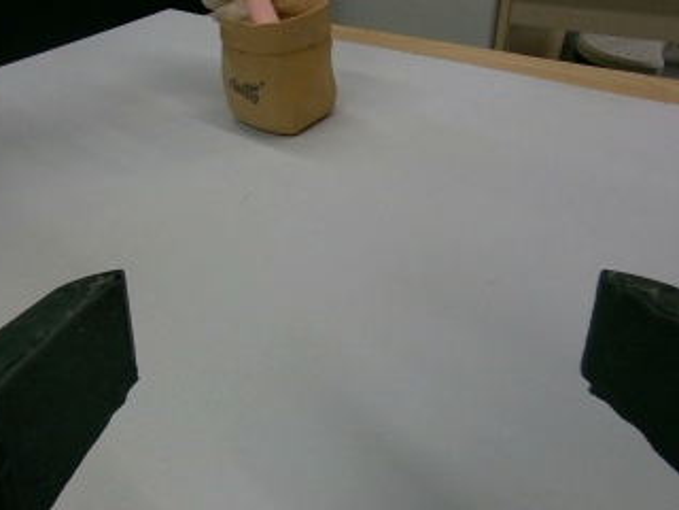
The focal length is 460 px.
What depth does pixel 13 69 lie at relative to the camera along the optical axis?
0.487 meters

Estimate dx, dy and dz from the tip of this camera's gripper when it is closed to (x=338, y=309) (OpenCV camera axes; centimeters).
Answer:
(-0.4, 1.5, 9.2)

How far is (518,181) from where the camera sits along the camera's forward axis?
10.54 inches

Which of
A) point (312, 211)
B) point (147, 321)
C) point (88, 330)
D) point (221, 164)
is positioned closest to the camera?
point (88, 330)

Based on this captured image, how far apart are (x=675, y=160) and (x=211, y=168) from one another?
27.8 centimetres

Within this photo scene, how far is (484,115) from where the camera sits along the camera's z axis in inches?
12.92

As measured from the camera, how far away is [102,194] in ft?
0.941

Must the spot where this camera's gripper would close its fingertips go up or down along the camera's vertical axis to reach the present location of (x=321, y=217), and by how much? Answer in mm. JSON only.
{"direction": "up", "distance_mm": 29}

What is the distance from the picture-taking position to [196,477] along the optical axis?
0.499 ft

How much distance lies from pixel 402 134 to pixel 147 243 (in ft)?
0.589

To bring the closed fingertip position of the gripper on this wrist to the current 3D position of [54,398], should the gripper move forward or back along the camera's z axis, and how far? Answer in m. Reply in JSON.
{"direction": "back", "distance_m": 0.050}

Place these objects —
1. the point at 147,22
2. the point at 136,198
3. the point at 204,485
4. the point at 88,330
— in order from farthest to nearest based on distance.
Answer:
1. the point at 147,22
2. the point at 136,198
3. the point at 204,485
4. the point at 88,330

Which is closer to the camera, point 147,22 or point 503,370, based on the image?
point 503,370

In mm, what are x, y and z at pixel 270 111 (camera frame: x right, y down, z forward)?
(-47, -97, 310)

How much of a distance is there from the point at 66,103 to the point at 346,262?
0.340m

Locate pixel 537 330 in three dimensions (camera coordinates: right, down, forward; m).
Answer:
(0.080, 0.030, 0.190)

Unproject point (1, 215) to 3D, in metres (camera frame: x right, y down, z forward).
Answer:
(-0.214, -0.025, 0.277)

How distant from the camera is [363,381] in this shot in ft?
0.579

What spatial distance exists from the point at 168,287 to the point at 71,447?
0.161 metres

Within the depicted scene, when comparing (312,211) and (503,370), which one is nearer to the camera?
(503,370)

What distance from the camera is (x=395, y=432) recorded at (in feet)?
0.527

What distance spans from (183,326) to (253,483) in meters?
0.079

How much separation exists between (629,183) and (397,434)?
0.198m

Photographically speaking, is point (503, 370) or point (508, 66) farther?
point (508, 66)

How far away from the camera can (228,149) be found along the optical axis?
1.043 feet

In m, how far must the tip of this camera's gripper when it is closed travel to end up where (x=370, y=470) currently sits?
0.074

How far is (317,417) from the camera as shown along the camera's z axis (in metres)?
0.166
